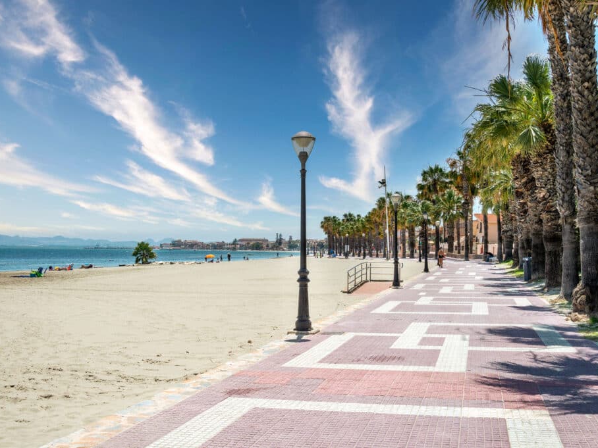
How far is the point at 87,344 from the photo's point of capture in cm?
1008

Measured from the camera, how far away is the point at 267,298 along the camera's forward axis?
19193mm

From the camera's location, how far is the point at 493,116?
59.7 ft

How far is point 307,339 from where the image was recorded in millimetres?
9484

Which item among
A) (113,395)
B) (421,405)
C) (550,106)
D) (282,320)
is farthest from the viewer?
(550,106)

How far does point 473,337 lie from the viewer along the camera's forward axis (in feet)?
30.7

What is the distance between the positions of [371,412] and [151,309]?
1260 cm

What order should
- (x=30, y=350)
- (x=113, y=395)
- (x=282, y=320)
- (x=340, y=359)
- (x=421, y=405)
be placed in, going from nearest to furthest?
(x=421, y=405) → (x=113, y=395) → (x=340, y=359) → (x=30, y=350) → (x=282, y=320)

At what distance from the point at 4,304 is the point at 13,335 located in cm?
842

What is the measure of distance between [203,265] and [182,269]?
17.4 metres

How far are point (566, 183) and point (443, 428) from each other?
11863 millimetres

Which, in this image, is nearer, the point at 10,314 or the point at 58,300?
the point at 10,314

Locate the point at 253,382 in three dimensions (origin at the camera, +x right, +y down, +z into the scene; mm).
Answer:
(-628, 2181, 6409)

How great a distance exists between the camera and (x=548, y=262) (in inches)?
692

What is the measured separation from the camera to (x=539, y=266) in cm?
2204

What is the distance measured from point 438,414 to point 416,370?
6.24ft

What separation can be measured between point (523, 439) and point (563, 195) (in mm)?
11823

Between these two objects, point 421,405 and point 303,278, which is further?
point 303,278

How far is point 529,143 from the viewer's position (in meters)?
15.6

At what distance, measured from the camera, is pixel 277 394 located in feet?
19.2

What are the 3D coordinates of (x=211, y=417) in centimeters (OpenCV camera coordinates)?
(-95, 209, 504)

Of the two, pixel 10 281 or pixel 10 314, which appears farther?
pixel 10 281

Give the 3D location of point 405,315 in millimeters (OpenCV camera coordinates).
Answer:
(2901, 2496, 12698)
